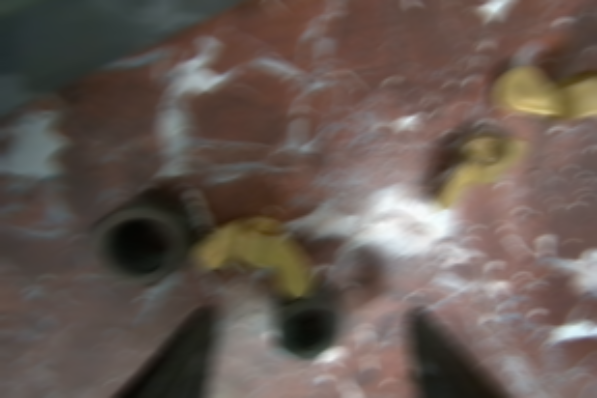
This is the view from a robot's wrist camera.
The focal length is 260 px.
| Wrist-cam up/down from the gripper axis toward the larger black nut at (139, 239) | Up |
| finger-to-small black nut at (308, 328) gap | 0.003 m |
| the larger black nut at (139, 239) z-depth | 0.084 m |
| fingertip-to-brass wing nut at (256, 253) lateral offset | 0.017 m left |
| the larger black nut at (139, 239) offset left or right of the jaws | 0.056 m left |
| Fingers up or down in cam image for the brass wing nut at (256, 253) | Up |
